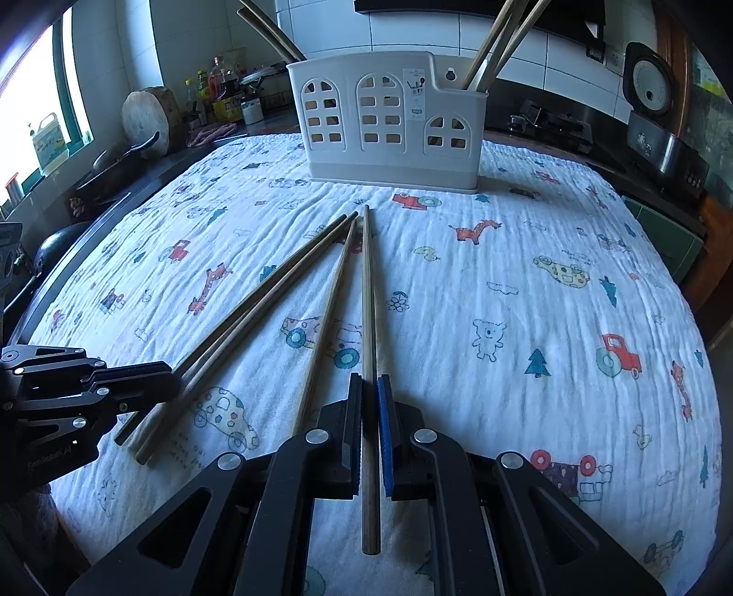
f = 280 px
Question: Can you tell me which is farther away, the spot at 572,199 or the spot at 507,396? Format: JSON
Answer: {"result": "spot at 572,199"}

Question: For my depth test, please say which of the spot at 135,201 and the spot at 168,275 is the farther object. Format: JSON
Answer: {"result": "spot at 135,201"}

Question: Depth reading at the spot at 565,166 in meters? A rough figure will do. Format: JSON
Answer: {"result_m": 0.32}

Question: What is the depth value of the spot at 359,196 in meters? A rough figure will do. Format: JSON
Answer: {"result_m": 0.26}

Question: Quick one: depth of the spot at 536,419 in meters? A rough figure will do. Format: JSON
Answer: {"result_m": 0.11}

